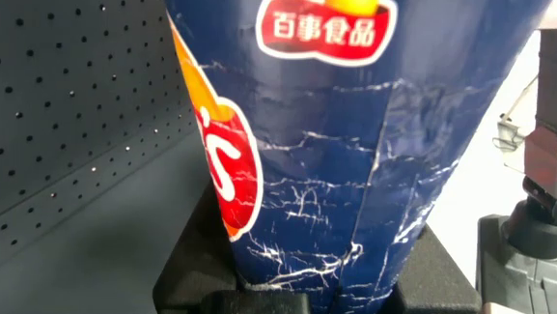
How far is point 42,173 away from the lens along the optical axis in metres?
0.315

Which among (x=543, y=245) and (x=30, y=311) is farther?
(x=543, y=245)

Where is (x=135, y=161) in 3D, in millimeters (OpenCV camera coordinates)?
(-193, 7, 425)

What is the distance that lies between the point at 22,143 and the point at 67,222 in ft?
0.367

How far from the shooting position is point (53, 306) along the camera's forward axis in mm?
284

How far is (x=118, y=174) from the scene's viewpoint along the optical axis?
407 millimetres

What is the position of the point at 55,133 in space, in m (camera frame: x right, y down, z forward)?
(-0.223, -0.023, 0.312)

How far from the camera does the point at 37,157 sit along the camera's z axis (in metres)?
0.304

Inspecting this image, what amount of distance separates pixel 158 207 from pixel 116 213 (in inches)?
1.94

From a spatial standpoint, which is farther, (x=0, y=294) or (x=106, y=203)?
(x=106, y=203)

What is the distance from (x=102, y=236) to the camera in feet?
1.154

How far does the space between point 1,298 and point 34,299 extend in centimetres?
2.7

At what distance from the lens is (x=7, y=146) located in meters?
0.276

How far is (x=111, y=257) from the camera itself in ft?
1.094

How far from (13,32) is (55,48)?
3.4 centimetres

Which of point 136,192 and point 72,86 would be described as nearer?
point 72,86

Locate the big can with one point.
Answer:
(349,174)

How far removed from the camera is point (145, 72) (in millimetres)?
387
